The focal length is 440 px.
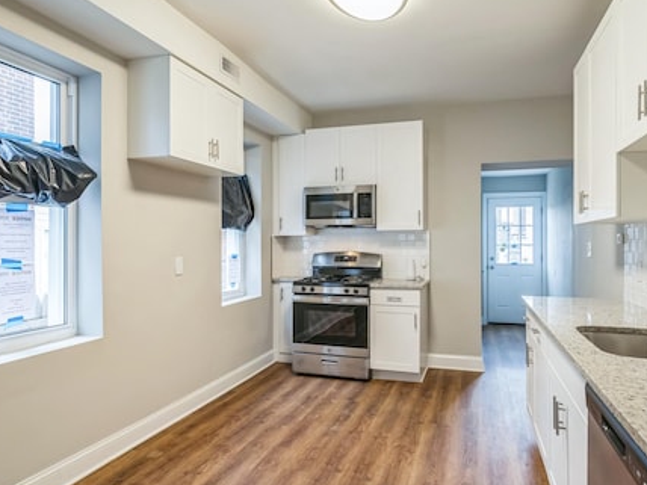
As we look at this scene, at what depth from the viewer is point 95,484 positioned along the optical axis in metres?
2.32

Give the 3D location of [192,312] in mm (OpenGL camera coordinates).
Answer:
(-955, -511, -3308)

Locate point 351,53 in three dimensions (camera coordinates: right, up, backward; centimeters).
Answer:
(21, 137, -321)

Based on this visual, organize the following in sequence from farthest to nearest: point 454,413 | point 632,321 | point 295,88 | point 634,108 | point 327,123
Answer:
point 327,123, point 295,88, point 454,413, point 632,321, point 634,108

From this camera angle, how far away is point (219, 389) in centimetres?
362

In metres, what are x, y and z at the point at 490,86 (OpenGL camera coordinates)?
(1.47, 1.36, -3.82)

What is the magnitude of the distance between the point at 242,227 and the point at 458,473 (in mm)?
2849

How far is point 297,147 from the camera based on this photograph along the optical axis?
178 inches

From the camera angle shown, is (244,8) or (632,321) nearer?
(632,321)

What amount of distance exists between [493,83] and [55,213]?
340 centimetres

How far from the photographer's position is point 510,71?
137 inches

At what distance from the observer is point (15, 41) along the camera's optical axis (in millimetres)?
2152

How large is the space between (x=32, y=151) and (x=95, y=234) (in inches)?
21.6

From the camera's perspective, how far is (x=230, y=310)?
3.83 metres

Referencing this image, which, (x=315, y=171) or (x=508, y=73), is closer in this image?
(x=508, y=73)

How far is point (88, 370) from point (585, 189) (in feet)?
9.65

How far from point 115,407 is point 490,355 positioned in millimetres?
3837

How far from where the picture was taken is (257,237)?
4404 millimetres

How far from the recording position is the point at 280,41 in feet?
10.0

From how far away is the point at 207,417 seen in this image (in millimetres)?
3163

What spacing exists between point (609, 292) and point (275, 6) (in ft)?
9.98

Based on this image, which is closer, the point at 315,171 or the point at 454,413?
the point at 454,413

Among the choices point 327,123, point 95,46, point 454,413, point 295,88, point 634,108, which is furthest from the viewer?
point 327,123
